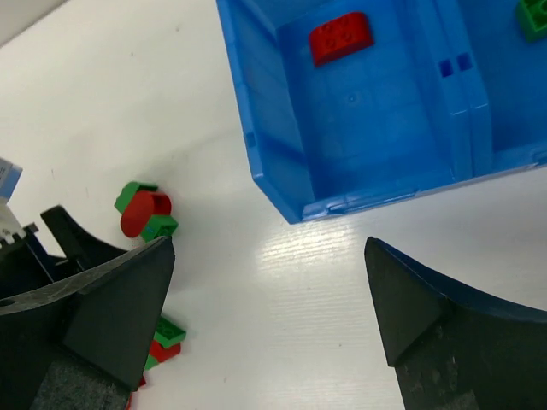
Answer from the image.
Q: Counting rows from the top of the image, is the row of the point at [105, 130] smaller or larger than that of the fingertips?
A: The row number is smaller for the point at [105, 130].
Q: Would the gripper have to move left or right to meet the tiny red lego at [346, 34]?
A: That's right.
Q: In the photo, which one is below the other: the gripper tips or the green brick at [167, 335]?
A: The green brick at [167, 335] appears below the gripper tips in the photo.
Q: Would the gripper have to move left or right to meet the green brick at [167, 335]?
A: That's left.
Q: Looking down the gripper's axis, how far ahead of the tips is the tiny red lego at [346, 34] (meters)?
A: Still 0.259 meters.
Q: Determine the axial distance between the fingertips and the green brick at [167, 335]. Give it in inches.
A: Roughly 2.0 inches.
